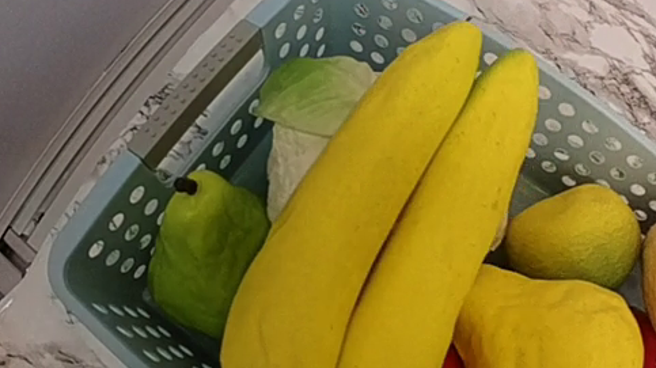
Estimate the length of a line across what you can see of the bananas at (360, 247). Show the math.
Actual span ≈ 4.8 cm
Opposite edges: (285, 210), (461, 298)
Span in pixels = sqrt((461 - 285)^2 + (298 - 210)^2) = 197 px
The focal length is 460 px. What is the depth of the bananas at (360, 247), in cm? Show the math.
Depth = focal length * actual span / span in pixels = 460 * 4.8 / 197 = 11.2 cm
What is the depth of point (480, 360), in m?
0.150
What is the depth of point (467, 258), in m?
0.108
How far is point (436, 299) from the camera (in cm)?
10.3
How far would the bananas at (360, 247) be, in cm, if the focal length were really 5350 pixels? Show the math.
Depth = focal length * actual span / span in pixels = 5350 * 4.8 / 197 = 130.4 cm
